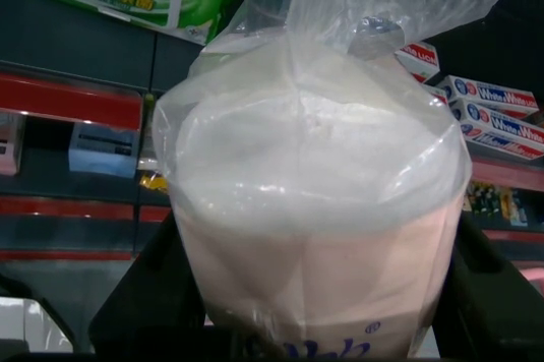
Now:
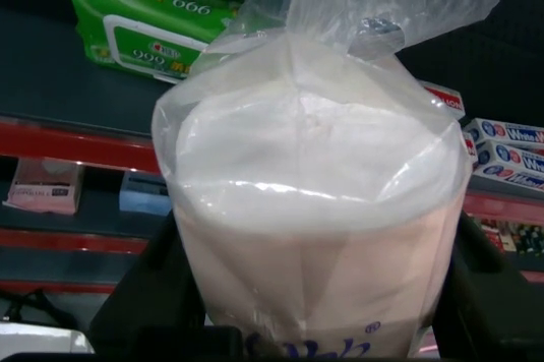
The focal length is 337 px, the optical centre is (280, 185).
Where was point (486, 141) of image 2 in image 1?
[458, 100]
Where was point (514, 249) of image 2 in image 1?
[469, 209]
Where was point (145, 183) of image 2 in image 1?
[98, 141]
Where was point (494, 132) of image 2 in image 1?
[466, 91]
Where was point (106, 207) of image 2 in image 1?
[53, 167]
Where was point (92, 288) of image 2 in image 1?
[45, 254]
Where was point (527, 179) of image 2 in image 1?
[493, 139]
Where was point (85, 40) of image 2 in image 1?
out of view
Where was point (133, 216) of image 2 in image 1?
[87, 176]
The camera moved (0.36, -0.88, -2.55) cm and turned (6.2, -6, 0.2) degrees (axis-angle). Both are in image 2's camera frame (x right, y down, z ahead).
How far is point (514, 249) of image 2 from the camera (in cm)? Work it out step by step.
In image 1: (469, 209)
Lens distortion: small
With the camera's turn undone = (469, 209) rotated by (-6.2, 6, -0.2) degrees = (522, 248)
Parallax in x = 522 - 514 = 8 px, too small to triangulate
Depth: about 101.0 cm
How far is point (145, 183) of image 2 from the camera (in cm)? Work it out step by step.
In image 1: (98, 141)
Lens distortion: small
With the camera's turn undone = (98, 141) rotated by (-6.2, 6, -0.2) degrees = (142, 180)
Parallax in x = 142 - 145 = -3 px, too small to triangulate
Depth: about 71.4 cm
